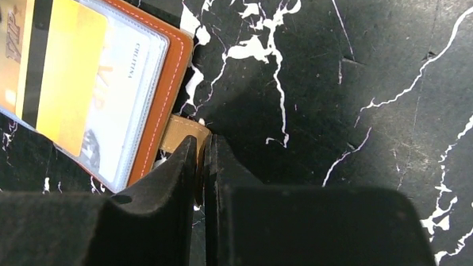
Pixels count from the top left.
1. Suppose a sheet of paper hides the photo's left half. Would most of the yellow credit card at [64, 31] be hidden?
Yes
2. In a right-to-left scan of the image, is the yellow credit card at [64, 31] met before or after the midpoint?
After
